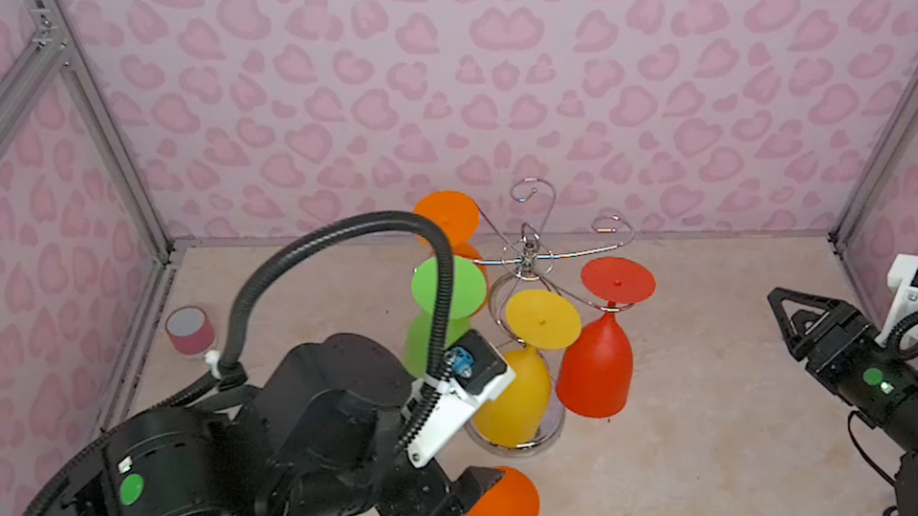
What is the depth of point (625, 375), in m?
0.794
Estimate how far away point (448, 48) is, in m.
1.001
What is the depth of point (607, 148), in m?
1.129
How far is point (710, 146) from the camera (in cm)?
113.1
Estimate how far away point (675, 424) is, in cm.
100.6
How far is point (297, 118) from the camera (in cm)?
108.5
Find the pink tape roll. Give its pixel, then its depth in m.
(190, 332), 1.043 m
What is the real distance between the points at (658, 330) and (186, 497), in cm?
87.3
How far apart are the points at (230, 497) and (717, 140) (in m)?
0.964
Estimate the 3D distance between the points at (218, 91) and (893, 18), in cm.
94.5
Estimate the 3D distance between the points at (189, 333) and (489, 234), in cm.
50.7
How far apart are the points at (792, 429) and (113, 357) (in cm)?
102.6
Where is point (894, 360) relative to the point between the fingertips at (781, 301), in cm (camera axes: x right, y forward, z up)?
5.3, -10.0, -5.1
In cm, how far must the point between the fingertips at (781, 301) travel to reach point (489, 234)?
30.9
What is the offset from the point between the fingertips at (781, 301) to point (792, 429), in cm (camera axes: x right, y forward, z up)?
13.9, 28.3, -17.9
